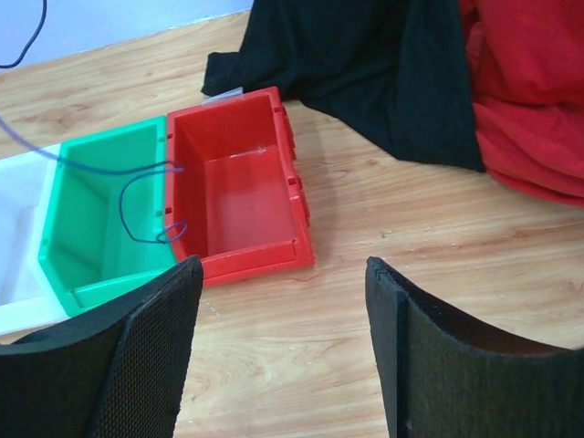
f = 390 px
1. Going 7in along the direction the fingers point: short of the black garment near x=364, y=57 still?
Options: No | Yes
Yes
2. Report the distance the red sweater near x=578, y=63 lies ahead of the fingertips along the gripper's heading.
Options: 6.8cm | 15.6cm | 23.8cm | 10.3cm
23.8cm
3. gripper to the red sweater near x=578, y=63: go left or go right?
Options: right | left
right
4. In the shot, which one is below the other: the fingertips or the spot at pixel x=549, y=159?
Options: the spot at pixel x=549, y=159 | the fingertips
the fingertips
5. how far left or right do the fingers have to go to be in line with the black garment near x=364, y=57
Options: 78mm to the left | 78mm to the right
78mm to the right
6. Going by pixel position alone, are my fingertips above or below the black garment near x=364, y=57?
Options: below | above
below
